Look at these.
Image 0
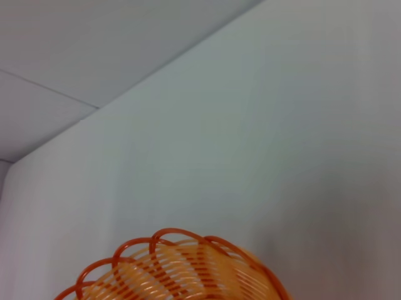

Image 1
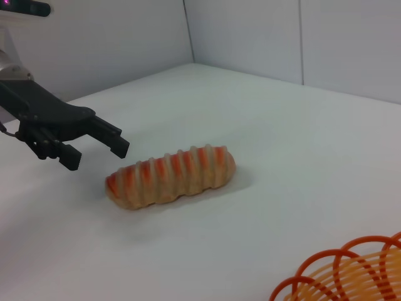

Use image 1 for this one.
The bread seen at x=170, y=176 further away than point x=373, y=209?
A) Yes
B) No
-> A)
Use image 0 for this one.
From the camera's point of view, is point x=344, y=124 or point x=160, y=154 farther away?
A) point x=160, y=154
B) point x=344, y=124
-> A)
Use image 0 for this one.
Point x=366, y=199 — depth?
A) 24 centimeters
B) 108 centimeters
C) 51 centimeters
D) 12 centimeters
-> A)
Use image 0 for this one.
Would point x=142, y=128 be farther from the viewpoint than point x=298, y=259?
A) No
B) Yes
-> B)
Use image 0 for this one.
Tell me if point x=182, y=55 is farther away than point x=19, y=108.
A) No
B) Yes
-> A)
